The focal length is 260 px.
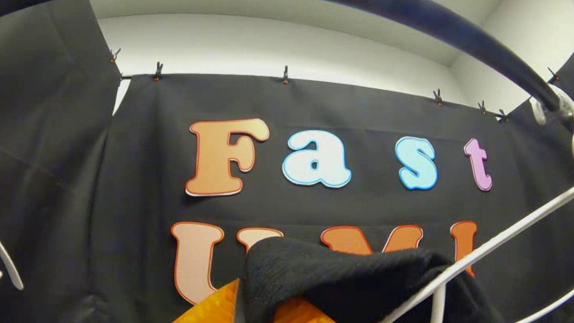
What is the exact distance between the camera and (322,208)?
67.3 centimetres

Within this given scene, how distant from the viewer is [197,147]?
2.366 feet

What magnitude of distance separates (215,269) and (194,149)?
39.6 cm

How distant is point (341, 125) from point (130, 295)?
0.90 meters

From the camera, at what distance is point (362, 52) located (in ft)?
5.89

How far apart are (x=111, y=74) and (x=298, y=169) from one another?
79.1 cm

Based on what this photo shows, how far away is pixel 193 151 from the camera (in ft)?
2.34

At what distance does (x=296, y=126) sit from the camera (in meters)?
0.82

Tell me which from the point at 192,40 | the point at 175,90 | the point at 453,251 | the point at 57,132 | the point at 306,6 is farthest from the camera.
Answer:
the point at 306,6

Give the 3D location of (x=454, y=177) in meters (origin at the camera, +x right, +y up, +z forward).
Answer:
(0.594, -0.061, 0.754)

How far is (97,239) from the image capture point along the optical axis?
53.6 centimetres

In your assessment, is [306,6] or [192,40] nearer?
[192,40]

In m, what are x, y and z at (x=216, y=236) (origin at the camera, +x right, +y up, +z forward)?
(-0.178, -0.221, 0.610)

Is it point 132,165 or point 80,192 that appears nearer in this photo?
point 80,192

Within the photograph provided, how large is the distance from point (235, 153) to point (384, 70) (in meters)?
1.54

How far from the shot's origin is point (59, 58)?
43.5 centimetres

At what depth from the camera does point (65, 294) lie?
0.37m
